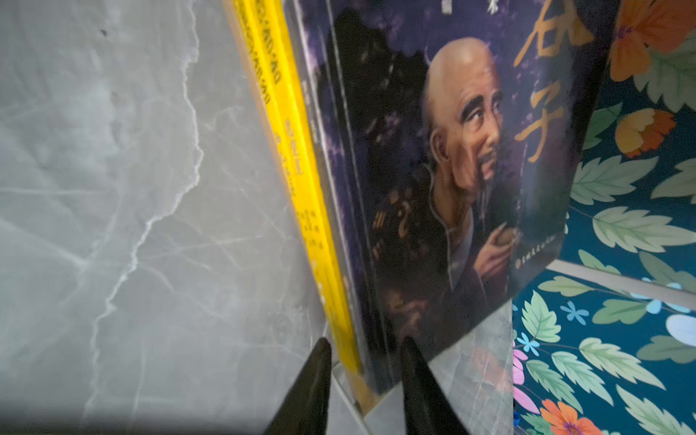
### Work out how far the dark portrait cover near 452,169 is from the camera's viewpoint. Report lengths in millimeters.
About 94 mm.

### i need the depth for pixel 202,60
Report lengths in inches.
About 4.3 in.

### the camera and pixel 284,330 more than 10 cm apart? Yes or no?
Yes.

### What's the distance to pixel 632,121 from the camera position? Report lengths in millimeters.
About 220 mm.

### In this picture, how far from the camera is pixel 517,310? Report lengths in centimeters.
About 38.1 cm.

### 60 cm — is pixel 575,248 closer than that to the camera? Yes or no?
Yes.

